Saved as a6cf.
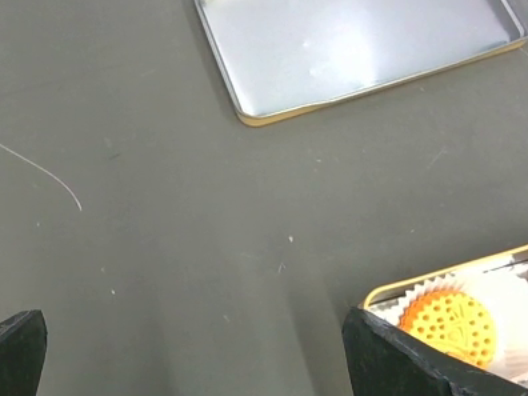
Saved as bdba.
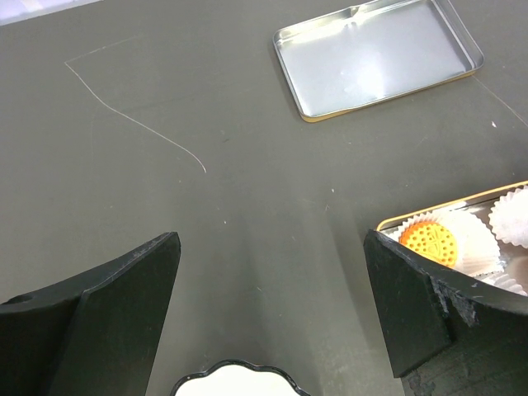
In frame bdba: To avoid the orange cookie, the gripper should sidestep left.
